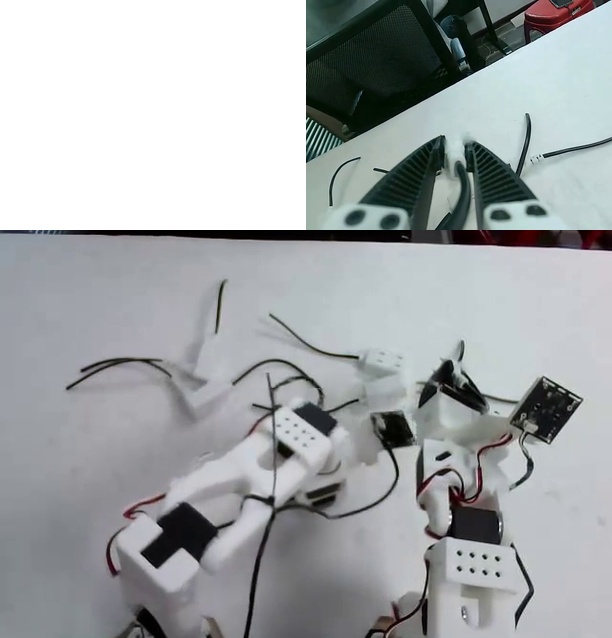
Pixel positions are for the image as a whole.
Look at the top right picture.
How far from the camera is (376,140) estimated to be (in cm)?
41.9

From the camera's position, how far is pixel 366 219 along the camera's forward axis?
71mm

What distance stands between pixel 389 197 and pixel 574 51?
1.147 ft

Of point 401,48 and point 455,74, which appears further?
point 455,74

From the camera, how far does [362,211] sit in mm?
75

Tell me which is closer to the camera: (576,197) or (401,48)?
(576,197)

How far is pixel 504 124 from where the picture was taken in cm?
30.8

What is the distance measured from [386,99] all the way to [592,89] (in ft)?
1.62

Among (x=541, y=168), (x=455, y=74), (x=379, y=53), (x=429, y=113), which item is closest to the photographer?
(x=541, y=168)

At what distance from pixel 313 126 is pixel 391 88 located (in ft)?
1.41

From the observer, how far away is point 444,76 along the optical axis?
591mm

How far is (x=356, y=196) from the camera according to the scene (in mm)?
352

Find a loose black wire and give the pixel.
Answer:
(526,139)

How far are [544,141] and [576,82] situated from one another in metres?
0.10

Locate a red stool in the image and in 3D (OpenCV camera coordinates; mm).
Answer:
(554, 14), at (319, -314, 706)

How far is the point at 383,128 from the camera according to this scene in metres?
0.43

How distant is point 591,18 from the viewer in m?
0.36

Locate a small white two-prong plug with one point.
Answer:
(456, 149)

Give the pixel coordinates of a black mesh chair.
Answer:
(378, 72)

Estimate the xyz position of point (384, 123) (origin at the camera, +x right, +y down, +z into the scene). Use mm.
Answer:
(-146, 23, 444)

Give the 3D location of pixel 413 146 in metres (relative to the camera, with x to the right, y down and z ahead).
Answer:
(-0.071, 0.058, 0.362)
